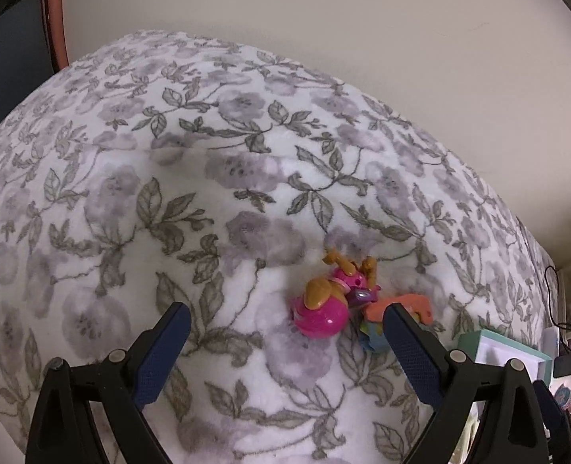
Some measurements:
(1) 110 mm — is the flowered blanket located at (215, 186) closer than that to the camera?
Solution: No.
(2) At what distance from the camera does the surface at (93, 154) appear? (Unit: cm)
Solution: ~19.5 cm.
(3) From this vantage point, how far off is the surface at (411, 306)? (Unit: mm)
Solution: ~172 mm.
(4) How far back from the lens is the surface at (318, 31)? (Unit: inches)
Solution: ~12.2 in.
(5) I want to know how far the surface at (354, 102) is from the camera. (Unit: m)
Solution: ~0.325 m.
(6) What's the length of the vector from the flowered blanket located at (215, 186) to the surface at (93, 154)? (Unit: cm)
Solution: ~15.5 cm.
